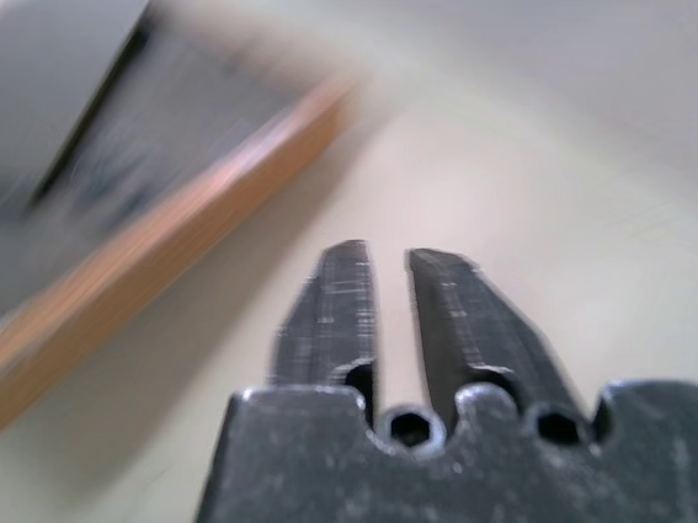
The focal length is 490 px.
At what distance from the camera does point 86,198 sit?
0.136 m

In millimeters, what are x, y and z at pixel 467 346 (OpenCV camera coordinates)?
(16, 12, 68)

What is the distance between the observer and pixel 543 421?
0.199 feet

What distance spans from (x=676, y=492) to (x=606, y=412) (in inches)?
0.42

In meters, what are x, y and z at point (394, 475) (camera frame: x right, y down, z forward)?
(0.005, 0.023, 0.051)

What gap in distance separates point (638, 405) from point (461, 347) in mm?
22

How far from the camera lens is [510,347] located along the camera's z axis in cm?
6.9

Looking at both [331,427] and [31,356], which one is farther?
[31,356]

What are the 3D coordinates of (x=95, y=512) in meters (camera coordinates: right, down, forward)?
(-0.059, 0.059, 0.114)

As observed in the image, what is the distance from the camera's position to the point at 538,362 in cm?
6.7

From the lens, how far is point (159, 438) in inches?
4.80

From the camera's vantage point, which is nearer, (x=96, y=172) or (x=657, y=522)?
(x=657, y=522)

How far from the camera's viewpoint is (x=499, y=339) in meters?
0.070

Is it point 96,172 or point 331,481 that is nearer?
point 331,481

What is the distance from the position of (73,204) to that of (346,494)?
0.120m

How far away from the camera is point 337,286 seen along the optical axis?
8.0 cm

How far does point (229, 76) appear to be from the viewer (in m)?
0.165

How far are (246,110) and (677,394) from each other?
0.140 meters

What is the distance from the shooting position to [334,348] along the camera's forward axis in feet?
0.221

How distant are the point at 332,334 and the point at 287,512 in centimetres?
2.5

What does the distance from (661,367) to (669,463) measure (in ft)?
0.306
